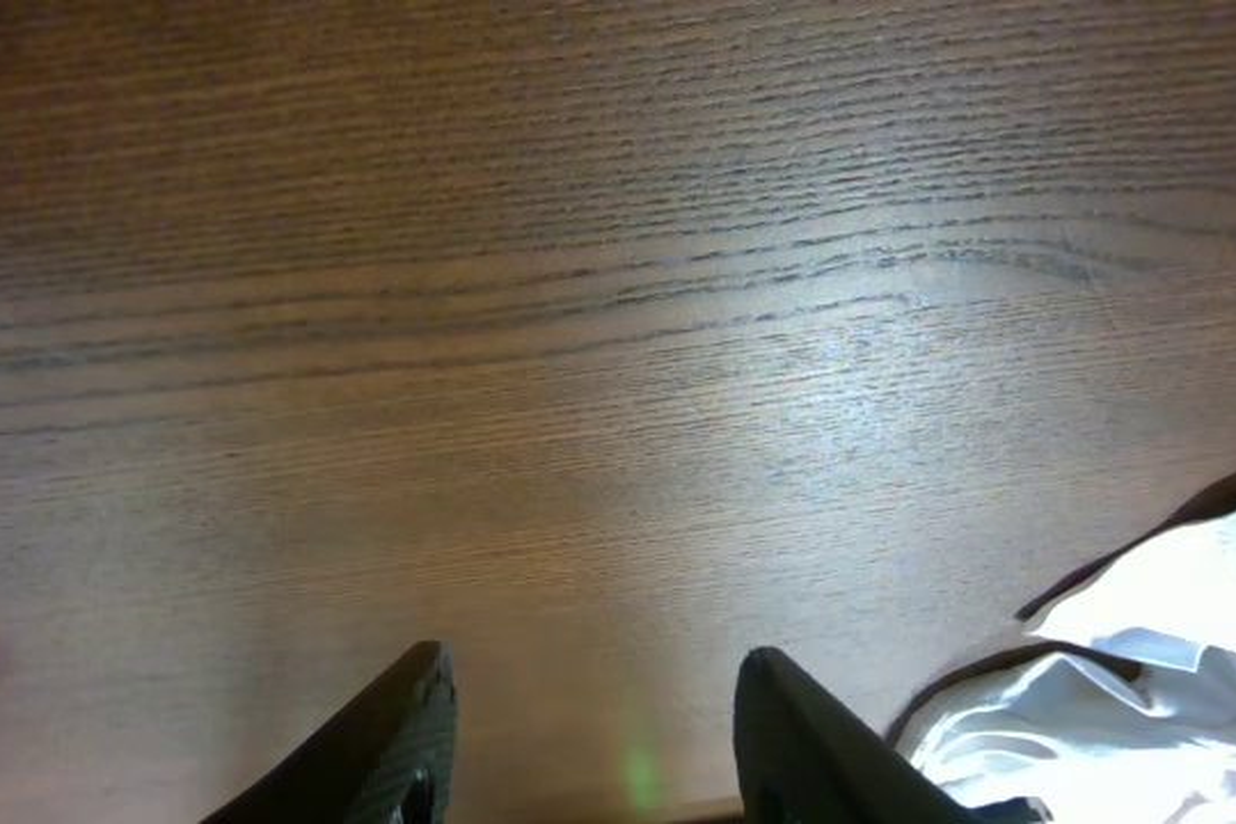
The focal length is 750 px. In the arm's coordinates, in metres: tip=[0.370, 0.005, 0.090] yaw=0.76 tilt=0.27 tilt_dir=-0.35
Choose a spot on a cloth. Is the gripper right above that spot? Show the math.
Cloth: at (1191, 742)
Going straight down, the gripper lands at: (542, 293)
Gap right in the image ≈ 0.246 m
Gap up in the image ≈ -0.198 m
Image right, in the arm's axes = (cos(yaw), sin(yaw)) = (cos(0.76), sin(0.76)) = (0.725, 0.689)
Image up, in the arm's axes = (-sin(yaw), cos(yaw)) = (-0.689, 0.725)
Move = gap right × image right + gap up × image up = 0.246 × (0.725, 0.689) + (-0.198) × (-0.689, 0.725) = (0.315, 0.026) m
New position = tip + move = (0.370, 0.005) + (0.315, 0.026) = (0.685, 0.031) m
Distance to move = √(0.315² + 0.026²) = 0.316 m
Lined up (within 0.02 m)? 0.316 ≥ 0.02, so no
